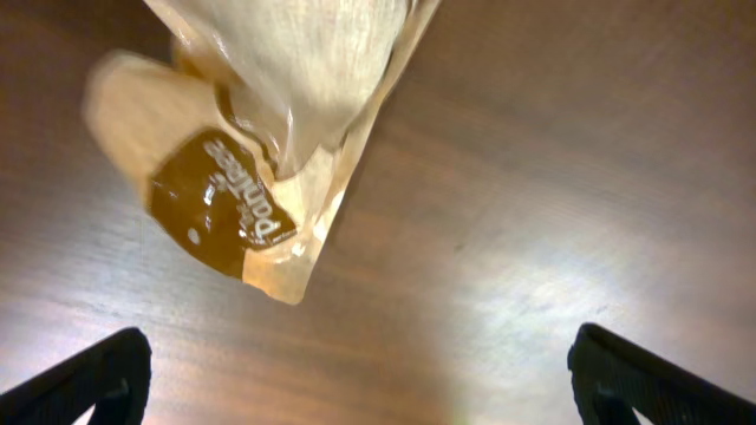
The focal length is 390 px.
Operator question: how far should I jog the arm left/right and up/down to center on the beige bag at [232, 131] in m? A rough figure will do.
Left 0.06 metres and up 0.03 metres
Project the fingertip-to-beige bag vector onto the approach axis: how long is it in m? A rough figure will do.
Roughly 0.10 metres
